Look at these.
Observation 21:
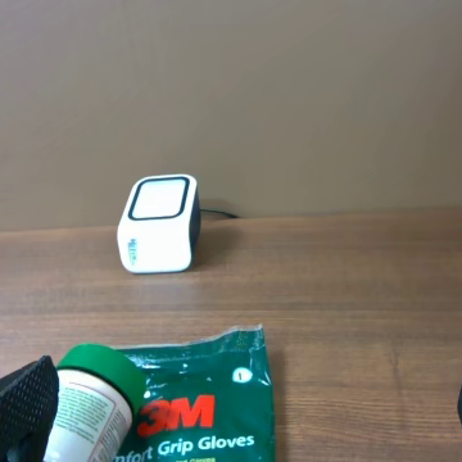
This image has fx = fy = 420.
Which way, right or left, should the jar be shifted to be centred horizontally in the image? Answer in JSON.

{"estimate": "right"}

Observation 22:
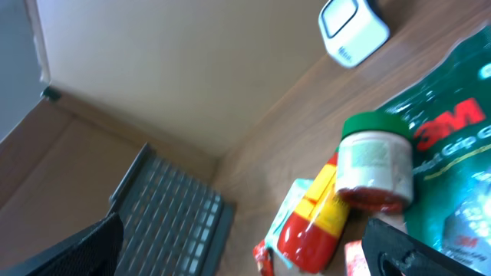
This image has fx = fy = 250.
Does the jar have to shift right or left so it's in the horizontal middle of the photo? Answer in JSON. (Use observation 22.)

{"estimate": "left"}

